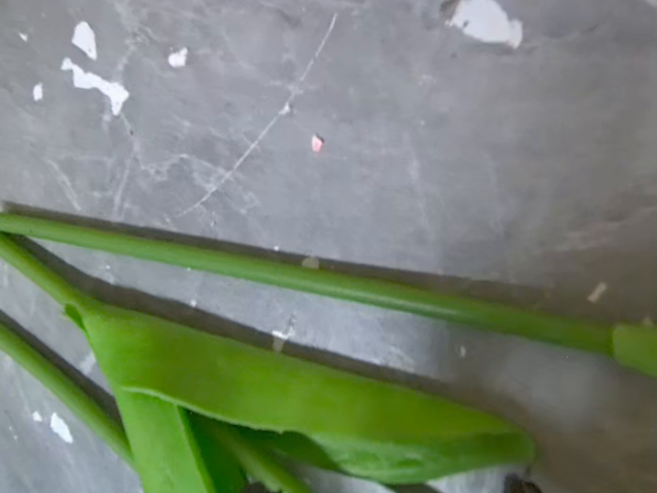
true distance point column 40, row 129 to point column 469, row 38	11.8 centimetres
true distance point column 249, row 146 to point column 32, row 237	7.2 centimetres
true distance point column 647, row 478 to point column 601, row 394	1.4 centimetres
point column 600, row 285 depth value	10.6 centimetres
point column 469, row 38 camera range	11.1 centimetres
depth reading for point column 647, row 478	10.7 centimetres
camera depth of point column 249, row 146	13.8 centimetres
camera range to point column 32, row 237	17.2 centimetres
